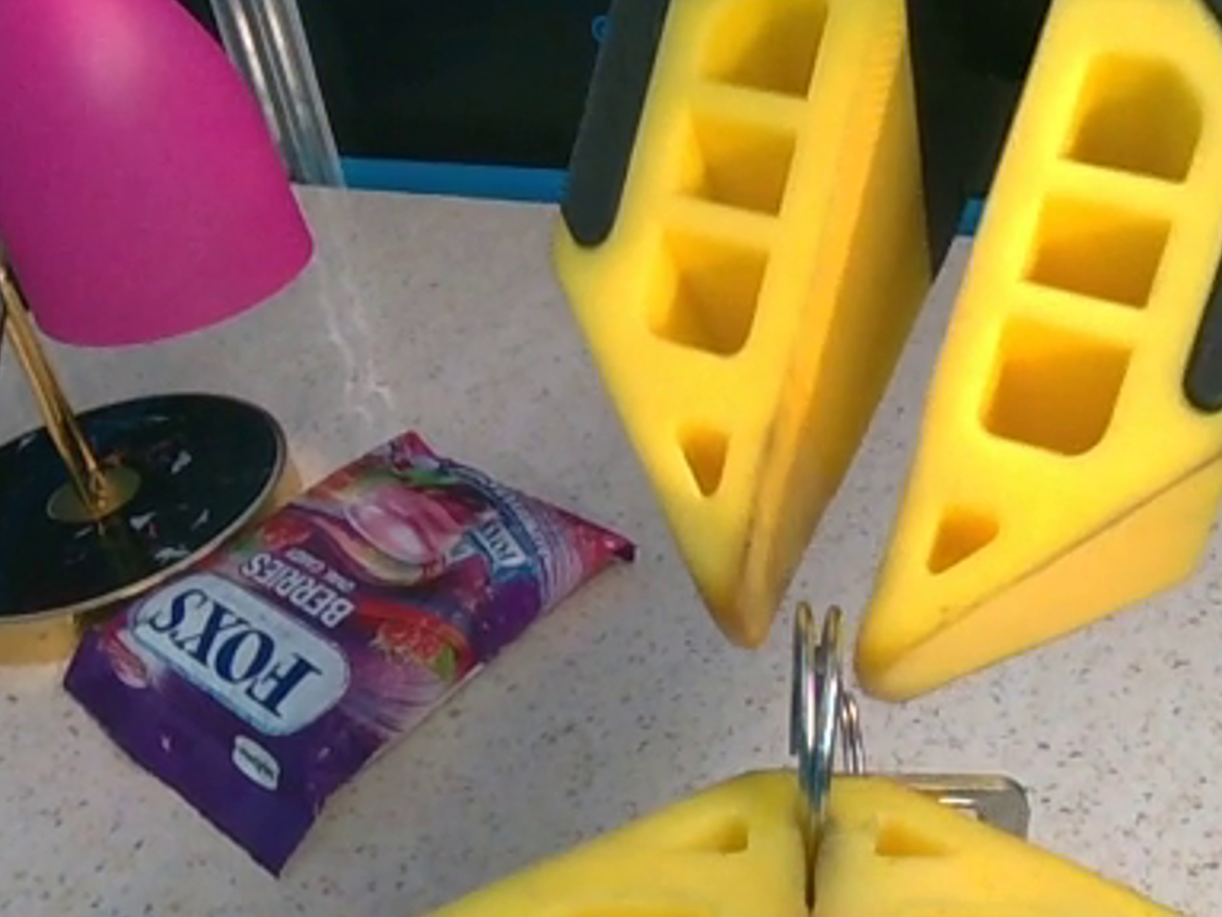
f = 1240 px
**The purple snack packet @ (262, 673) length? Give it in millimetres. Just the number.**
149

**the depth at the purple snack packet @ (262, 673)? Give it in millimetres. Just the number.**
403

